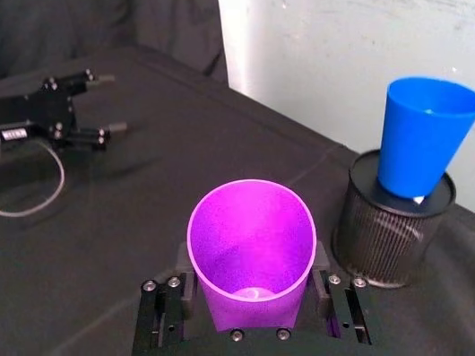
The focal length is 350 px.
(1) Tell me how far into the scene the blue cup located at (418, 100) sits, measured from the camera.
Solution: The blue cup located at (418, 100) sits about 11.2 inches away.
(2) Could you tell me how long the blue cup located at (418, 100) is in the real world?
Solution: That's around 3.6 inches.
